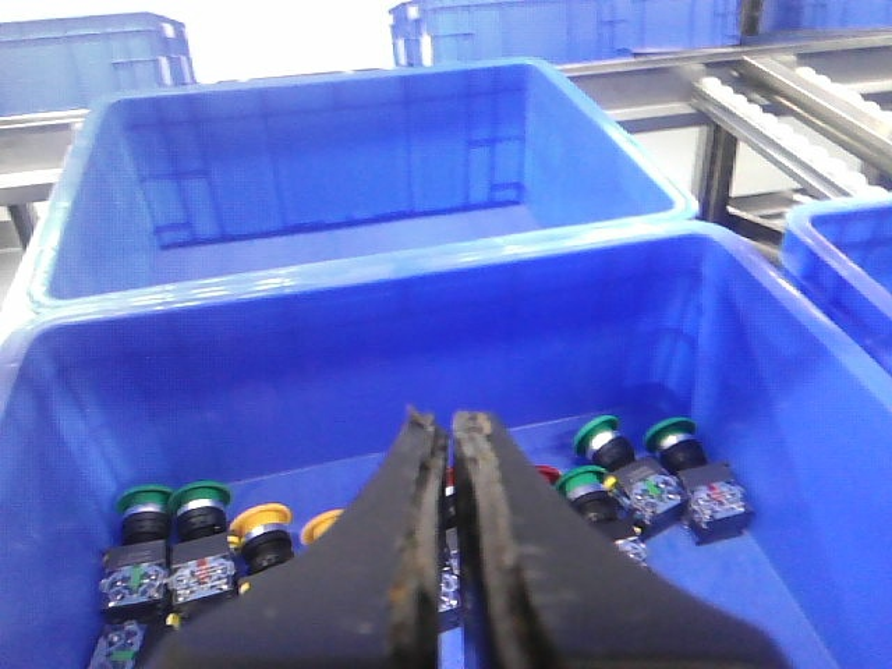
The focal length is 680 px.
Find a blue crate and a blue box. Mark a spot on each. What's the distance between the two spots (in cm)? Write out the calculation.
Blue crate: at (60, 63), depth ≈ 122.8 cm
Blue box: at (227, 187), depth ≈ 68.9 cm
Offset across the image ≈ 56.2 cm
Depth offset = 122.8 − 68.9 = 53.9 cm
Total distance = √(offset across the image² + depth offset²) = √(56.2² + 53.9²) = 77.9 cm
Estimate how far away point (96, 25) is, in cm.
121.6
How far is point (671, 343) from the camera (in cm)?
49.4
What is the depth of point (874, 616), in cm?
34.8
